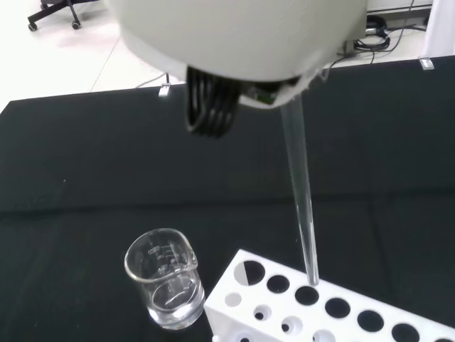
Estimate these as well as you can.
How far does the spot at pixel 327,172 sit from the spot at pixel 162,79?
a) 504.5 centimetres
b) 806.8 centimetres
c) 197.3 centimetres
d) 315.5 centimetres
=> c) 197.3 centimetres
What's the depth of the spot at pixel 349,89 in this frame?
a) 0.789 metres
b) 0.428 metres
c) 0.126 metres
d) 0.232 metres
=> a) 0.789 metres
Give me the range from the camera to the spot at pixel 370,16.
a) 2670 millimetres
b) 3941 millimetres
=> a) 2670 millimetres
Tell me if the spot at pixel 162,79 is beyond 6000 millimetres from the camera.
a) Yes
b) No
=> b) No
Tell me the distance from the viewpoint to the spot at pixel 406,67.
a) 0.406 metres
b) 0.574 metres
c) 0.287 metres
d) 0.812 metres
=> d) 0.812 metres
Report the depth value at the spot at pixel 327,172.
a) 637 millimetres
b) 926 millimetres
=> a) 637 millimetres
